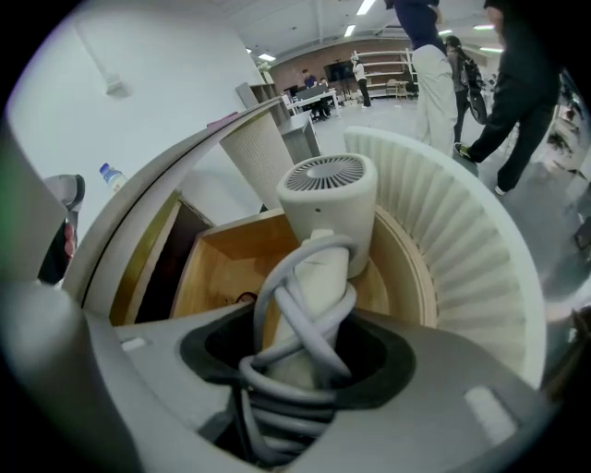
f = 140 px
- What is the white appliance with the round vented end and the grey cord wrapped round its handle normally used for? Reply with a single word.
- Drying
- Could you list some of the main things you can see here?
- Hair dryer, open wooden drawer, bottle, shelves, people
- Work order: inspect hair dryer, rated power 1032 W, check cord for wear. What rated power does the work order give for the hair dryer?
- The work order gives a rated power of 1032 W.
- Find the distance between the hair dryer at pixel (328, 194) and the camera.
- Approx. 6.8 cm.
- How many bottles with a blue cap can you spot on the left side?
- There is one bottle with a blue cap.
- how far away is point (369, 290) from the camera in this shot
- Approx. 17.3 cm.
